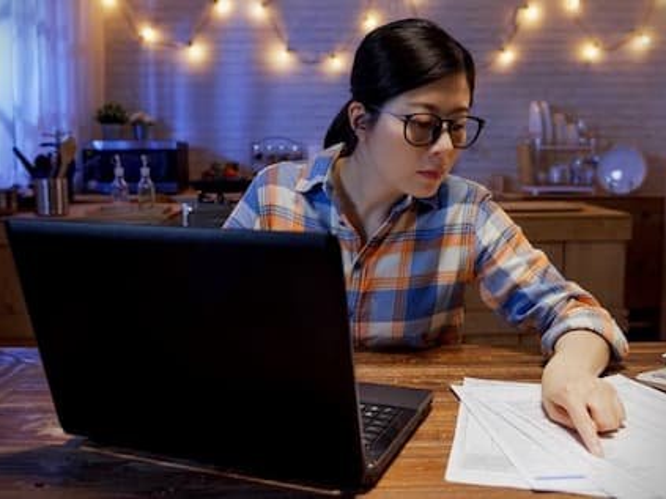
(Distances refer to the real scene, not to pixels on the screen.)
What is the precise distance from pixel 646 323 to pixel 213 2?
10.6 feet

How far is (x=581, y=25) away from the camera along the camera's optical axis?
187 inches

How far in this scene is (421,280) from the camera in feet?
4.63

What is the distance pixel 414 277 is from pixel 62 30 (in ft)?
10.4

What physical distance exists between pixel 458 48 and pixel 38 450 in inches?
36.2

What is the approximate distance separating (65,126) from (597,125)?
315 centimetres

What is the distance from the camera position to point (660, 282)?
14.9 ft

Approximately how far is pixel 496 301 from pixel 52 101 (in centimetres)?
305

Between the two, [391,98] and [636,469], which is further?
[391,98]

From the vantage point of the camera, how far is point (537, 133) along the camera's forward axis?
15.2ft

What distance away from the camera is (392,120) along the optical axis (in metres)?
1.29

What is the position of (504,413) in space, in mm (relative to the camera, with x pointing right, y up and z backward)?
(210, -200, -945)

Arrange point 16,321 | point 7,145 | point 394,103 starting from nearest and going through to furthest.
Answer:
1. point 394,103
2. point 16,321
3. point 7,145

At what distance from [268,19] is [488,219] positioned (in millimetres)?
3585

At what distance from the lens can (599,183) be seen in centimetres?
472

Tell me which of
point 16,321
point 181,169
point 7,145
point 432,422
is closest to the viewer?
point 432,422

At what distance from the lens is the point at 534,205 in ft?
10.8

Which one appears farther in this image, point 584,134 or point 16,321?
point 584,134

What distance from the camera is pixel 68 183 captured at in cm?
342

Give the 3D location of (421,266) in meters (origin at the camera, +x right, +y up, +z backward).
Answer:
(0.16, -0.03, -1.41)

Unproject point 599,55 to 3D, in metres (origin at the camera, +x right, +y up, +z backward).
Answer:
(1.65, 1.20, -4.78)

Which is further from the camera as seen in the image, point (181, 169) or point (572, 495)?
point (181, 169)

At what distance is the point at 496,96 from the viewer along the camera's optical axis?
478cm
